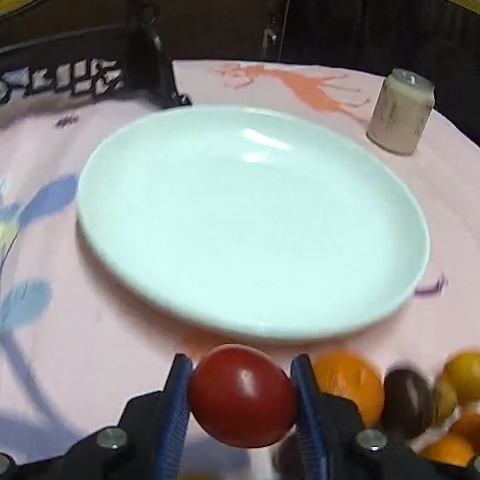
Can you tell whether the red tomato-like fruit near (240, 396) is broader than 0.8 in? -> Yes
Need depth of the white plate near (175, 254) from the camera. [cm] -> 26
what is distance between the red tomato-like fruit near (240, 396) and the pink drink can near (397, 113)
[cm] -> 40
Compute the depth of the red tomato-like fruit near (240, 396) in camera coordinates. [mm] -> 99
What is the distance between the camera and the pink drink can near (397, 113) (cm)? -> 40
